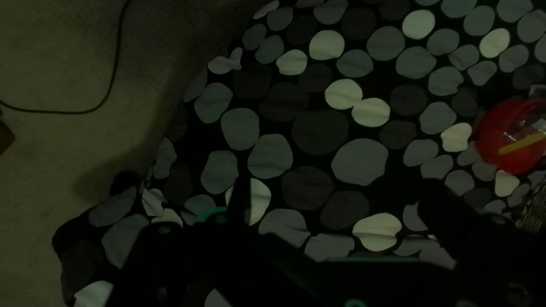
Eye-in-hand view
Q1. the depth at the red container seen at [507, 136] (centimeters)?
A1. I'd say 47.4 cm.

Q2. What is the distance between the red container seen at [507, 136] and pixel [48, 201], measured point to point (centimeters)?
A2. My estimate is 142.1 cm.

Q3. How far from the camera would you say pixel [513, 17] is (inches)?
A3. I'd say 17.3 in.

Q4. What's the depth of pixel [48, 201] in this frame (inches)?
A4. Estimated at 46.8 in.

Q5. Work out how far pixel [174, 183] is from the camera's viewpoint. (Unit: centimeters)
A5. That's 61.5 cm.

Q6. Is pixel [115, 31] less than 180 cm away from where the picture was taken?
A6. yes

